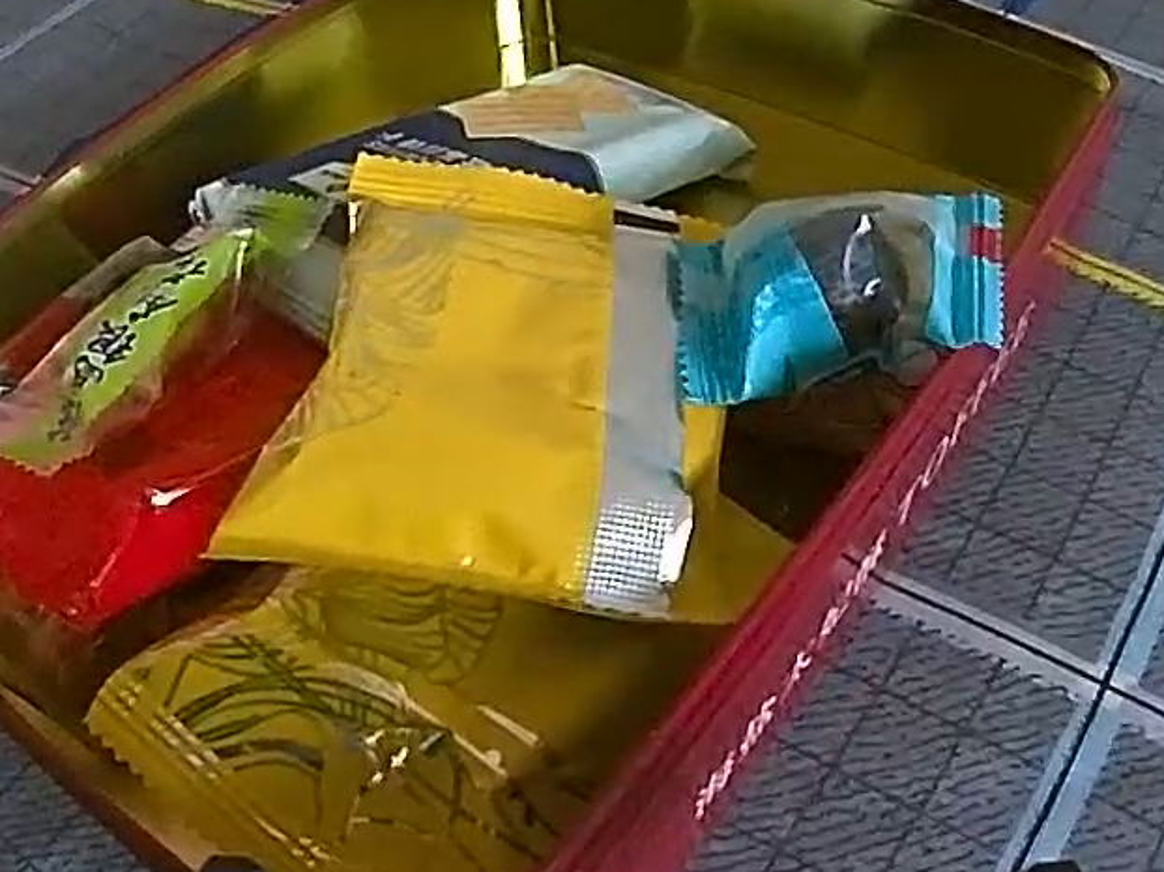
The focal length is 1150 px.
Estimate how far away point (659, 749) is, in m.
0.13
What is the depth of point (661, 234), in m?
0.19
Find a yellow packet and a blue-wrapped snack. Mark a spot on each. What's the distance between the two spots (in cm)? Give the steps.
Yellow packet: at (487, 433), depth ~ 15.3 cm
Blue-wrapped snack: at (861, 279), depth ~ 17.2 cm
Difference in the image plane ~ 6.1 cm
Depth difference = 17.2 - 15.3 = 1.9 cm
Distance = sqrt(difference in the image plane**2 + depth difference**2) = sqrt(6.1**2 + 1.9**2) = 6.4 cm
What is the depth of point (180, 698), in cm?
15.3
